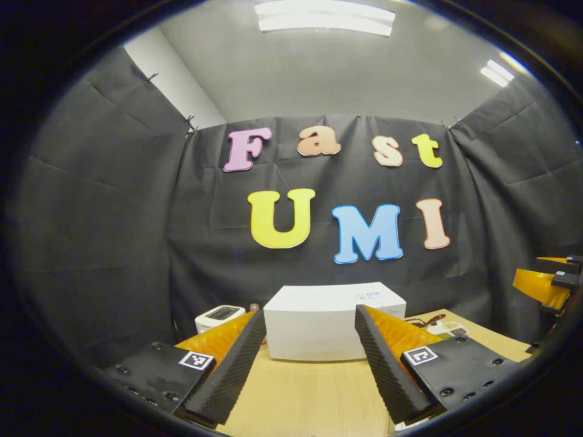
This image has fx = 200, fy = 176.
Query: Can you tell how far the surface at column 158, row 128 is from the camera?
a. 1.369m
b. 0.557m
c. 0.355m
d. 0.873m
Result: d
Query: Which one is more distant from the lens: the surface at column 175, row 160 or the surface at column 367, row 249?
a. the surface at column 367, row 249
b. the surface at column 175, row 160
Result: b
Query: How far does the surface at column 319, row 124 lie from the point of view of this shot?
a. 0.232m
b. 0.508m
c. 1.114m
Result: c
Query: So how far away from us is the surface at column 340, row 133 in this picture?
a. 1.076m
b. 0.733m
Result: a
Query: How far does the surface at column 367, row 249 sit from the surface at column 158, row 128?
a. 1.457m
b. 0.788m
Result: a
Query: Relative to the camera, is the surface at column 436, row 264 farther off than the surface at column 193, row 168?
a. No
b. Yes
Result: a
